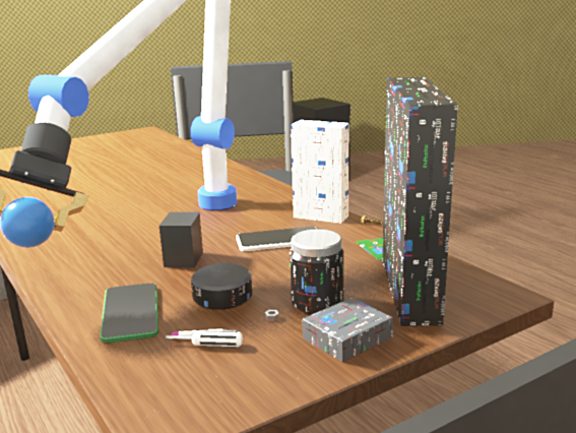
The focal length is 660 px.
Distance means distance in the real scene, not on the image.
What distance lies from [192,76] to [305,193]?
1236 millimetres

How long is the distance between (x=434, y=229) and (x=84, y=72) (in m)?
0.561

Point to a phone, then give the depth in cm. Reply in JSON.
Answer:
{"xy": [130, 313], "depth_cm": 87.7}

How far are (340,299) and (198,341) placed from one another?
0.202 m

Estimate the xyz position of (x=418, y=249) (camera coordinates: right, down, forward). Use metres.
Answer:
(0.158, 0.040, 0.801)

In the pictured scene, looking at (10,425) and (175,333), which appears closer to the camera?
(175,333)

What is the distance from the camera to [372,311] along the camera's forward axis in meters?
0.818

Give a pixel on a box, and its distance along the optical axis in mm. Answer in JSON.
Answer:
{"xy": [418, 197], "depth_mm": 778}

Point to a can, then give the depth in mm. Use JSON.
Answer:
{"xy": [221, 286], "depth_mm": 886}

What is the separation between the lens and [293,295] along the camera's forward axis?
0.884 metres

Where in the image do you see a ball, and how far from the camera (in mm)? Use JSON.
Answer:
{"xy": [26, 222], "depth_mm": 835}

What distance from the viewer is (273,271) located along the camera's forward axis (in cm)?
100.7

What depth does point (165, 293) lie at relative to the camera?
94.9 cm

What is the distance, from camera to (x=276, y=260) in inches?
41.18

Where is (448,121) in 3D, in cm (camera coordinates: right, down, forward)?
(18.1, -10.7, 74.7)

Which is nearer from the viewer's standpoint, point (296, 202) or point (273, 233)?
point (273, 233)

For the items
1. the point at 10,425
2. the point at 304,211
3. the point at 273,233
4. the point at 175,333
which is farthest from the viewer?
the point at 10,425

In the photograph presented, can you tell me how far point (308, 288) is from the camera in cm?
85.8

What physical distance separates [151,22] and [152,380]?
601 millimetres

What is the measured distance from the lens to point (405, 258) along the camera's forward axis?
0.805 meters

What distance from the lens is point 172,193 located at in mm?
1390
